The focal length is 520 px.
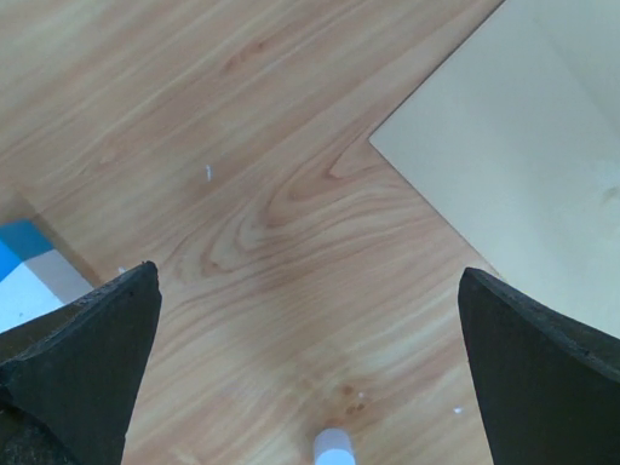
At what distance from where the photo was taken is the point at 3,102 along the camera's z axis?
0.242 metres

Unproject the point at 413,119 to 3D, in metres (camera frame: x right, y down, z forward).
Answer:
(0.049, -0.054, 0.246)

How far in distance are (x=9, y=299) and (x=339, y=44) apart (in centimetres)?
18.5

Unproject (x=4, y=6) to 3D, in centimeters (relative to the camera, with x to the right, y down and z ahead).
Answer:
(-14.0, -10.3, 23.5)

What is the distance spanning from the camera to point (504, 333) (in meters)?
0.116

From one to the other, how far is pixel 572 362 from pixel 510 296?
32mm

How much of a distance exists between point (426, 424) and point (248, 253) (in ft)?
0.418

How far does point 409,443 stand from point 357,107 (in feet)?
0.569

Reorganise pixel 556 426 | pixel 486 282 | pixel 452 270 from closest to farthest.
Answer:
pixel 556 426
pixel 486 282
pixel 452 270

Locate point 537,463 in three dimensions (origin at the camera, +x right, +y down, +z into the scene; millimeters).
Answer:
(43, 44, 100)

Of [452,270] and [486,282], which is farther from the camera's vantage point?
[452,270]

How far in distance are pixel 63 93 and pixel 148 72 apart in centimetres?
4.1

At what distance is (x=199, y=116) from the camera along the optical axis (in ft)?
0.804

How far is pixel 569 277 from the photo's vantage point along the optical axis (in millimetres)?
259

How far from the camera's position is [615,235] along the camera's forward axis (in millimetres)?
256

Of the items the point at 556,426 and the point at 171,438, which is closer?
the point at 556,426

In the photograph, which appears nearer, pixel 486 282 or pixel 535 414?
pixel 535 414

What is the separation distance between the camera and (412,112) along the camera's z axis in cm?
24.6

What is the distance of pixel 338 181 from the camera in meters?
0.251

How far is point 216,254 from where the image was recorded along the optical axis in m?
0.256

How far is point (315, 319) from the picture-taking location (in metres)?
0.262

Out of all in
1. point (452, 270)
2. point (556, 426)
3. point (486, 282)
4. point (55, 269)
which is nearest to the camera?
point (556, 426)

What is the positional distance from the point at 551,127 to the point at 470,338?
15.2 centimetres
